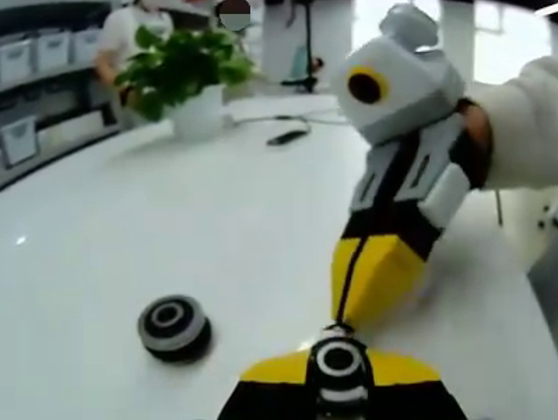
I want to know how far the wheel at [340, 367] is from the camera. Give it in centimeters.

11.8 centimeters, roughly.

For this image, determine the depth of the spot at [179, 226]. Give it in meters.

About 0.295 meters from the camera.

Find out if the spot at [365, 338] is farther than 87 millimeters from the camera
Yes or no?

yes

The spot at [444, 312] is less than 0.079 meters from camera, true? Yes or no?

no

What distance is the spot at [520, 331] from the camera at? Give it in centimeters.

I'd estimate 12.3 centimeters.

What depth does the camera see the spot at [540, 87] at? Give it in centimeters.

Around 15.4 centimeters.

